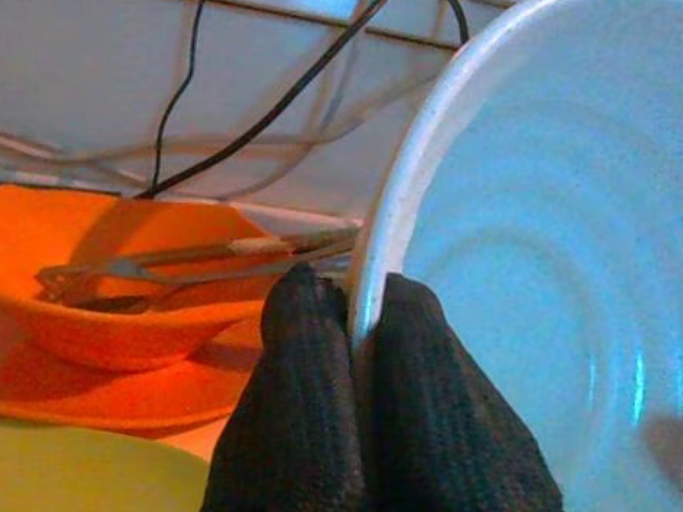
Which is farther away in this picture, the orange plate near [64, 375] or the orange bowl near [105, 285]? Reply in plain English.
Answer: the orange bowl
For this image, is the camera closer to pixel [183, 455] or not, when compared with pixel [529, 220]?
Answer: No
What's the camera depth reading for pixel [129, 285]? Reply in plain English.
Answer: Pixel [129, 285] sits about 33.7 cm away.
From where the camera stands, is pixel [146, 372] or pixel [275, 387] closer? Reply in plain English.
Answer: Going with pixel [275, 387].
